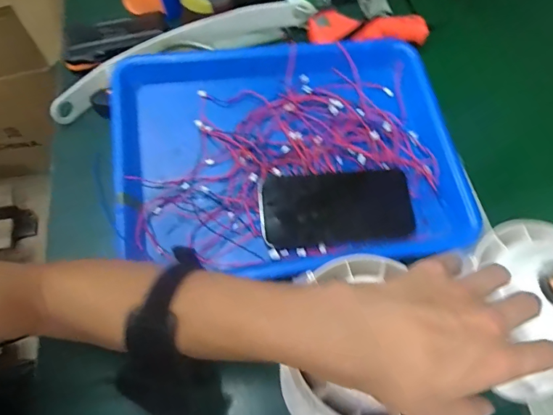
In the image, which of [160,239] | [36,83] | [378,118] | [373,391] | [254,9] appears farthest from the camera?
[36,83]

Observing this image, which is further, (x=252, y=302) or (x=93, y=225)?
(x=93, y=225)

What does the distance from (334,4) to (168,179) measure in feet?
1.05

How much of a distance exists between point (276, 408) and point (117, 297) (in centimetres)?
17.8

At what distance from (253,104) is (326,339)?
0.30 meters

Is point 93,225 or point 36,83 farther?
point 36,83

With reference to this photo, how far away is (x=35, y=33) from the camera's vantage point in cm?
114.3

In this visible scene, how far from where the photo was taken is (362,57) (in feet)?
1.54

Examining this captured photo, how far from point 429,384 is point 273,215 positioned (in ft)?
0.70

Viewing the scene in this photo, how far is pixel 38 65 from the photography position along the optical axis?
2.998 ft

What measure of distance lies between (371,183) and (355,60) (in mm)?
155

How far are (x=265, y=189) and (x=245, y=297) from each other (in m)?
0.18

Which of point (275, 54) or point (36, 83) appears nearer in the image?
point (275, 54)

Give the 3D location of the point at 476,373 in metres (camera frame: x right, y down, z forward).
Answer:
(0.107, 0.089, 0.222)

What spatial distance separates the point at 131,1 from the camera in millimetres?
551

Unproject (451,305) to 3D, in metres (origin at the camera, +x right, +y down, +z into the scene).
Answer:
(0.097, 0.055, 0.231)

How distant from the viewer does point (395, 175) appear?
1.369 ft

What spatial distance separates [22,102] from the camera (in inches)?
38.90

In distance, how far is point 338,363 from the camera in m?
0.21

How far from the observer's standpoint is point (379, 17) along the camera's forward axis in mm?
516

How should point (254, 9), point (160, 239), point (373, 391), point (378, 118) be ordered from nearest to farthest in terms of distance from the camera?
point (373, 391), point (160, 239), point (378, 118), point (254, 9)

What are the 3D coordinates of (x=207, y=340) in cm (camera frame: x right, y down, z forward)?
(-4.0, 7.7, 24.1)

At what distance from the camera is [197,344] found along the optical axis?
0.813 feet
